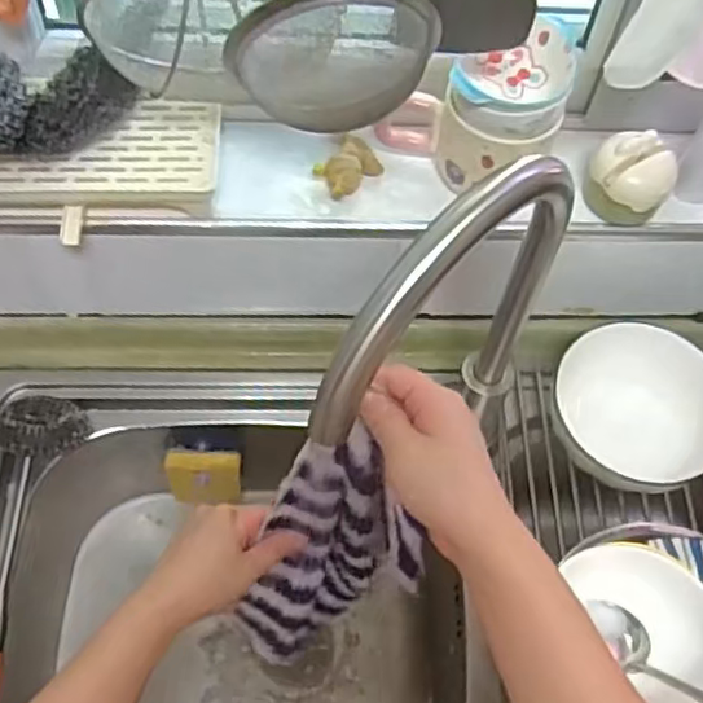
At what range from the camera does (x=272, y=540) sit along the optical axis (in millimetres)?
534

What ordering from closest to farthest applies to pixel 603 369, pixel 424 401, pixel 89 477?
1. pixel 424 401
2. pixel 603 369
3. pixel 89 477

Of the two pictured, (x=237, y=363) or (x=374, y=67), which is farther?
(x=237, y=363)

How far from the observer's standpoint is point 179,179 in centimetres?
61.8

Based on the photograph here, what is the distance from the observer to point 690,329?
793mm

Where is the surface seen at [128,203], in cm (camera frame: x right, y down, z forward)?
(-17.4, -11.4, 63.4)

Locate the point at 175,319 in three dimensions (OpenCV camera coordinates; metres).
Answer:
(-0.167, -0.029, 0.763)

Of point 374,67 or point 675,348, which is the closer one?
point 374,67

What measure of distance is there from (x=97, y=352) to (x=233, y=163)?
224mm

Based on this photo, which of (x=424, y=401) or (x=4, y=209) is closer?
(x=424, y=401)

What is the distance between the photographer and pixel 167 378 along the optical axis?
30.74 inches

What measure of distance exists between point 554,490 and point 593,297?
7.48 inches

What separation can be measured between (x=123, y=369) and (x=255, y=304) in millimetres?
268

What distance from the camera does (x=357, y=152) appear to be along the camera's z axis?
0.664 metres

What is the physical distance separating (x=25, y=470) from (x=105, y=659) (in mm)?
295

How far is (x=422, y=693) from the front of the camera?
785mm

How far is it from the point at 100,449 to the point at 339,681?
13.63 inches

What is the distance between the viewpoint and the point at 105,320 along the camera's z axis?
0.743 m

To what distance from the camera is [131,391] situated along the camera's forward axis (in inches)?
29.99

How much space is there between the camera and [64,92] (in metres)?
0.607

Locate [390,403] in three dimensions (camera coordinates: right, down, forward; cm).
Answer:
(2.1, 2.9, 43.2)

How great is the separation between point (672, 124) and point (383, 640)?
0.561m

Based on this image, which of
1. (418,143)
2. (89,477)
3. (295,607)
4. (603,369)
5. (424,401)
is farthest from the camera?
(89,477)
